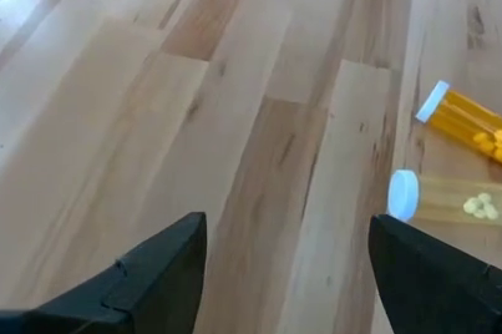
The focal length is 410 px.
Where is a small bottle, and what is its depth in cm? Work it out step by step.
Location: (451, 114)
Endpoints: (464, 144), (486, 109)
Apparent size = sqrt((486 - 464)^2 + (144 - 109)^2) = 41 px
Actual size ≈ 2.4 cm
Distance = focal length * actual size / apparent size = 410 * 2.4 / 41 = 24.0 cm
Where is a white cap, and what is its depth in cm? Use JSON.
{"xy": [404, 183], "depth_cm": 21.0}
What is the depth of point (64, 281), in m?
0.201
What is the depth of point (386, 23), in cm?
30.6
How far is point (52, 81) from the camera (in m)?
0.269
